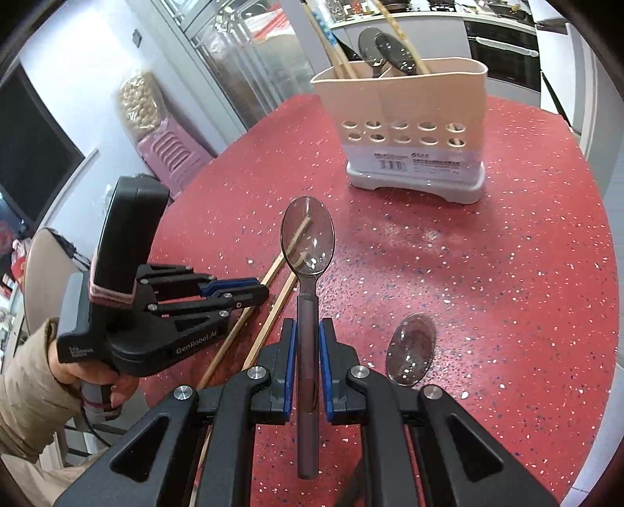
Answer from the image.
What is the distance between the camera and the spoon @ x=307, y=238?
135 millimetres.
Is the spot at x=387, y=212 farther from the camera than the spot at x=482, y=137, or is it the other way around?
The spot at x=387, y=212.
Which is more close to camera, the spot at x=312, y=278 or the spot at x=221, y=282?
The spot at x=312, y=278.
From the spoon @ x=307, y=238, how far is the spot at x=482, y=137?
170 millimetres.
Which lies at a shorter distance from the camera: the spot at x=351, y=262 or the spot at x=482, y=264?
The spot at x=482, y=264.
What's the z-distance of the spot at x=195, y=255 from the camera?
314 millimetres.
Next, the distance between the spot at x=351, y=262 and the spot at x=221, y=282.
114 millimetres.
